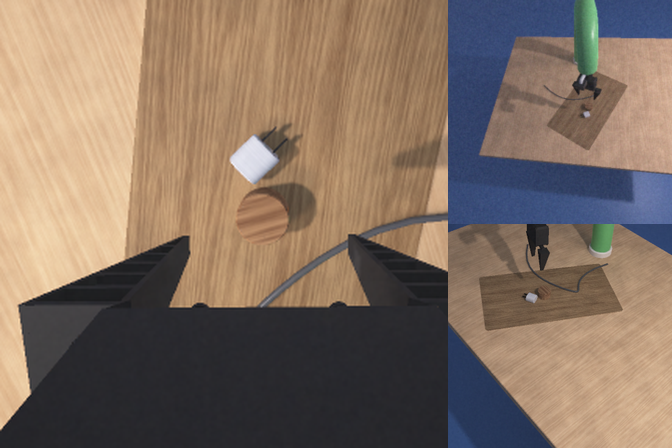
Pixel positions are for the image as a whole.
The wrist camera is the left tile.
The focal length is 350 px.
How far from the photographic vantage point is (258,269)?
1.043ft

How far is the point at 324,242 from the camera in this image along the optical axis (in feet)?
0.98

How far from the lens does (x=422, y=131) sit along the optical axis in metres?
0.26

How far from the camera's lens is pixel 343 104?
0.861 feet

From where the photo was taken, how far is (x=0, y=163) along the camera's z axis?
0.33 metres

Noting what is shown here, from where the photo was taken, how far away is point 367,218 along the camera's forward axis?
0.29 metres

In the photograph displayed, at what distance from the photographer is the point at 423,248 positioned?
0.944 ft

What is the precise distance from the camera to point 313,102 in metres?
0.27

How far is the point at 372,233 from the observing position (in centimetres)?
28.4
